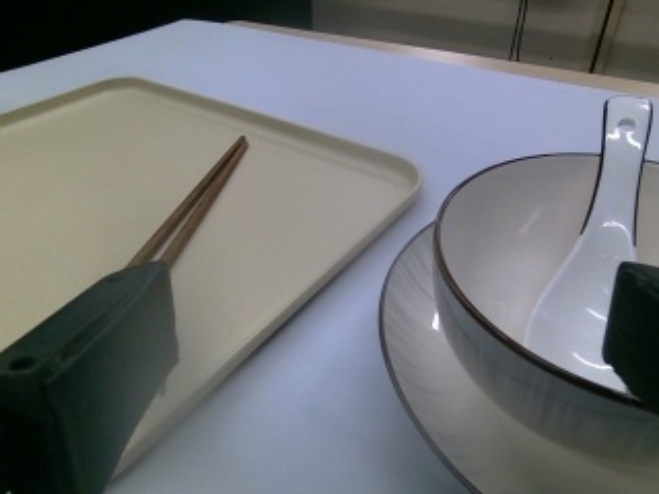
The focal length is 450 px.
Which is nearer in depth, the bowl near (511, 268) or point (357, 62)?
bowl near (511, 268)
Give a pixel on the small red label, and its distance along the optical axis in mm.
small red label not visible
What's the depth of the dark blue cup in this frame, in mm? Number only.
no dark blue cup in this image
